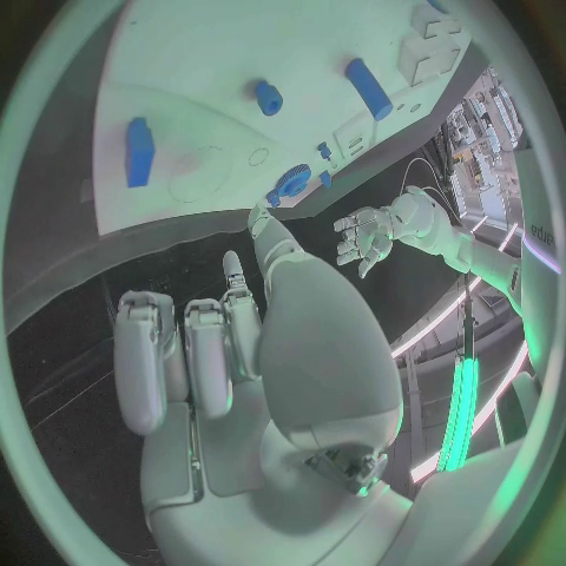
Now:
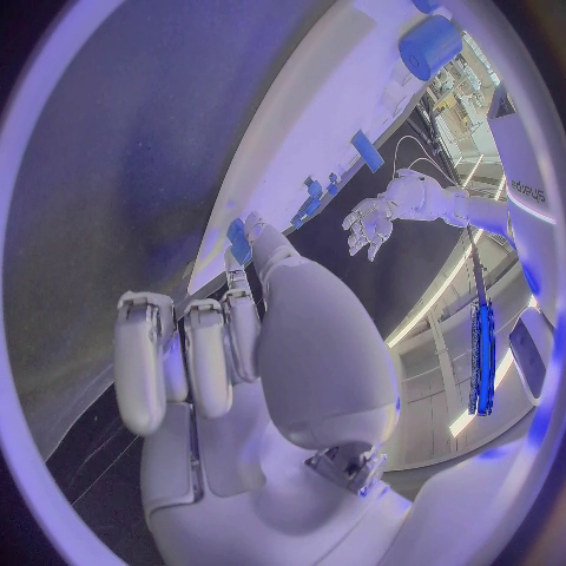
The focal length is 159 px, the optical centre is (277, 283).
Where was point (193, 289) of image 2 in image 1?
[106, 228]
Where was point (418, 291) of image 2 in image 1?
[399, 328]
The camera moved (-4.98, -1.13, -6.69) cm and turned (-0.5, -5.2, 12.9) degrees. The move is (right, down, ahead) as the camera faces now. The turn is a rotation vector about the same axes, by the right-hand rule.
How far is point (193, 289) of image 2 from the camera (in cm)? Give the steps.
Same point in image 1: (106, 228)
Lens distortion: too large to triangulate
Depth ≈ 16.7 cm
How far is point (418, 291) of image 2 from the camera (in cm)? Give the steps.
Same point in image 1: (399, 328)
Lens distortion: too large to triangulate
Depth ≈ 104.4 cm
